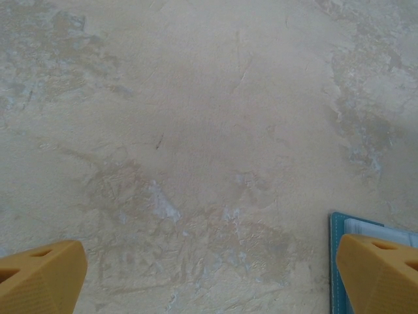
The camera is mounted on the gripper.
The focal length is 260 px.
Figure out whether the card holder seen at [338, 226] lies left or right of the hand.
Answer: right
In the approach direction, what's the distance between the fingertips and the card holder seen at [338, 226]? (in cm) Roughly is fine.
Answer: 10
